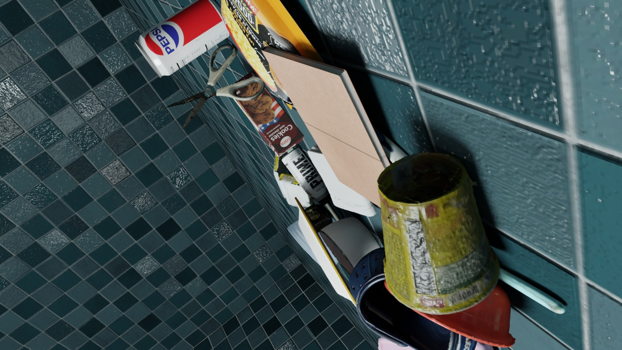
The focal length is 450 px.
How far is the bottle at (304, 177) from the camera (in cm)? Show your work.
Edges: (289, 151), (323, 199)
Actual span: about 10.9 cm
Span in the image = sqrt((323 - 289)^2 + (199 - 151)^2) = 59 px
Distance from the camera = focal length * actual span / span in the image = 450 * 10.9 / 59 = 83.1 cm
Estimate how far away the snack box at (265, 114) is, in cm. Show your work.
Edges: (244, 86), (292, 148)
Actual span: about 13.2 cm
Span in the image = sqrt((292 - 244)^2 + (148 - 86)^2) = 78 px
Distance from the camera = focal length * actual span / span in the image = 450 * 13.2 / 78 = 76.2 cm
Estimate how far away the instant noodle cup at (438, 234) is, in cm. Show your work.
Edges: (437, 152), (437, 315)
Actual span: about 13.6 cm
Span in the image = 315 - 152 = 163 px
Distance from the camera = focal length * actual span / span in the image = 450 * 13.6 / 163 = 37.5 cm
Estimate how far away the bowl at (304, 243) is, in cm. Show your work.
Edges: (292, 223), (336, 264)
Actual span: about 14.3 cm
Span in the image = sqrt((336 - 292)^2 + (264 - 223)^2) = 60 px
Distance from the camera = focal length * actual span / span in the image = 450 * 14.3 / 60 = 107.2 cm
